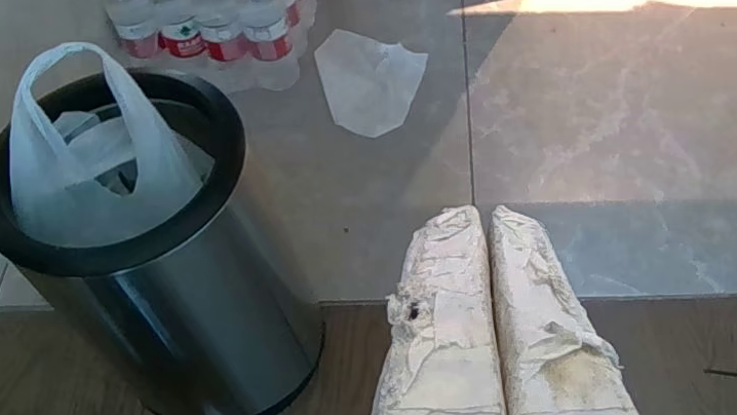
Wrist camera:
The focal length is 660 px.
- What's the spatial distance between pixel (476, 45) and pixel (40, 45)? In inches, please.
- 24.3 in.
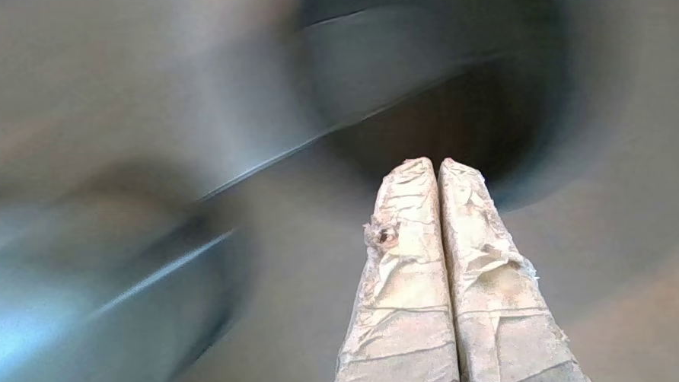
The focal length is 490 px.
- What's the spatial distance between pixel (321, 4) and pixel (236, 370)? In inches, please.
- 17.6 in.
